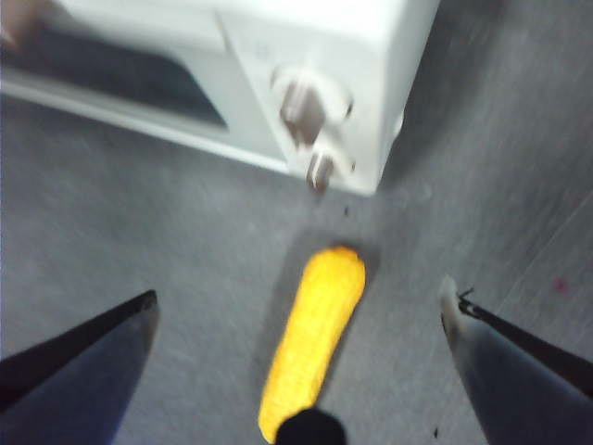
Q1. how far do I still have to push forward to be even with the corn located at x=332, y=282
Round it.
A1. ~0.13 m

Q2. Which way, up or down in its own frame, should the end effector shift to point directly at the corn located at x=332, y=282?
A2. down

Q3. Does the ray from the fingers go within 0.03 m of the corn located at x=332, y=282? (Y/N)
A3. N

